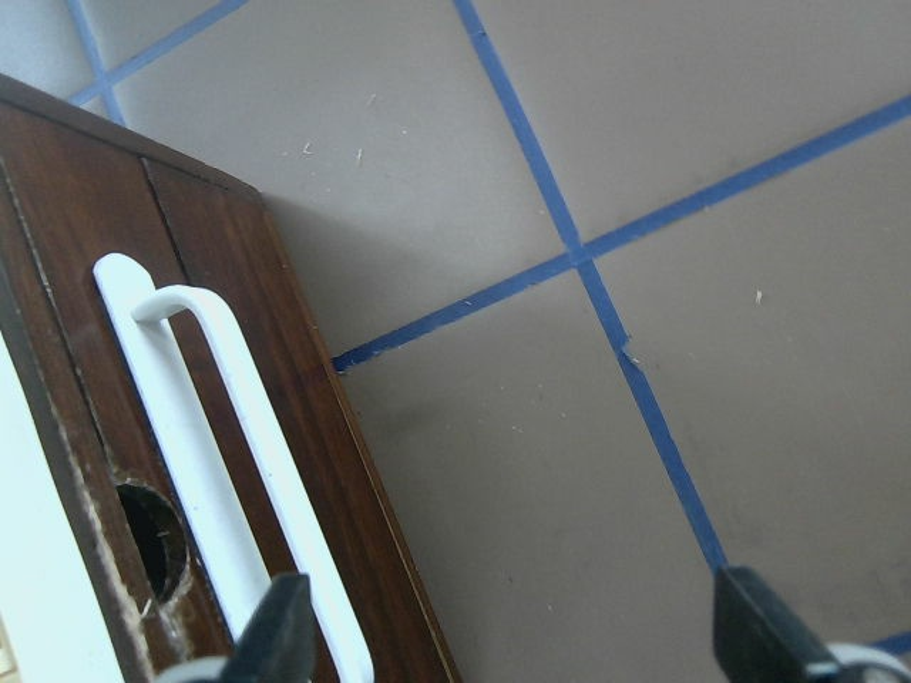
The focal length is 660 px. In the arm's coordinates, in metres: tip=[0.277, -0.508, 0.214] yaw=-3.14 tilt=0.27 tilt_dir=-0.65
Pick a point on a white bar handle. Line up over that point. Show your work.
White bar handle: at (140, 309)
Where the gripper would land: (566, 467)
Offset right in the image ≈ -0.138 m
Offset up in the image ≈ 0.077 m
Image right, in the arm's axes = (cos(yaw), sin(yaw)) = (cos(-3.14), sin(-3.14)) = (-1.000, -0.002)
Image up, in the arm's axes = (-sin(yaw), cos(yaw)) = (0.002, -1.000)
Move = offset right × image right + offset up × image up = -0.138 × (-1.000, -0.002) + 0.077 × (0.002, -1.000) = (0.138, -0.077) m
Target = tip + move = (0.277, -0.508) + (0.138, -0.077) = (0.415, -0.585) m
Distance to move = √(0.138² + (-0.077)²) = 0.158 m
Lined up to begin with (within 0.02 m)? 0.158 ≥ 0.02, so no
